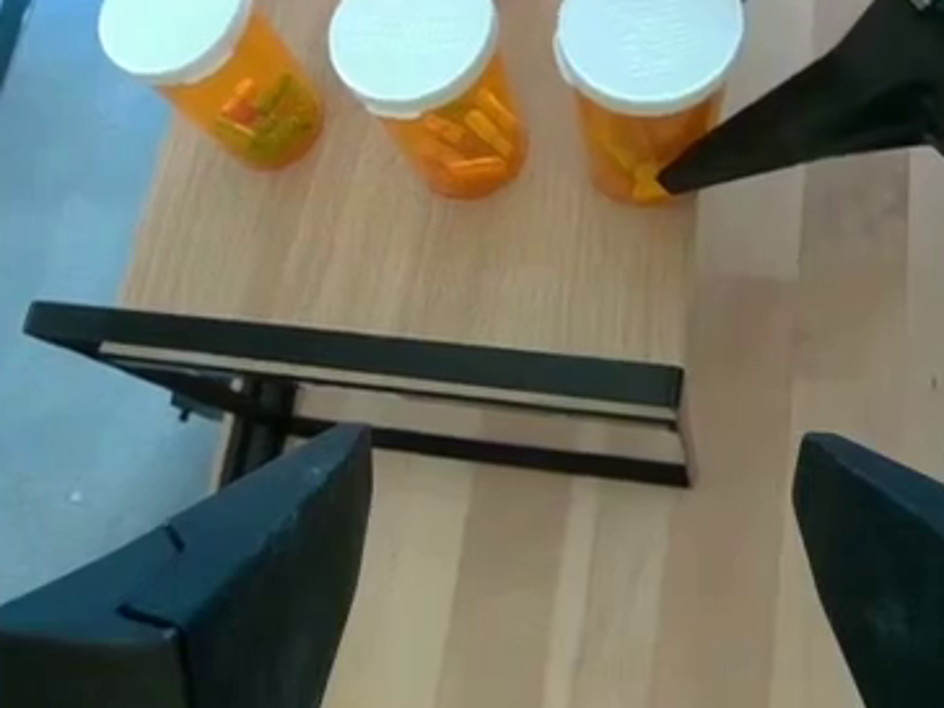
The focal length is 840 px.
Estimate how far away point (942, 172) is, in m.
0.397
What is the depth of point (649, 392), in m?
0.223
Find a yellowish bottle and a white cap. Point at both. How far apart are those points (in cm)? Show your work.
Yellowish bottle: at (188, 40), depth ≈ 24.5 cm
White cap: at (413, 22), depth ≈ 22.7 cm
Offset across the image ≈ 6.8 cm
Depth offset = 24.5 - 22.7 = 1.8 cm
Total distance = √(offset across the image² + depth offset²) = √(6.8² + 1.8²) = 7.0 cm
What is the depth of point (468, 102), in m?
0.236
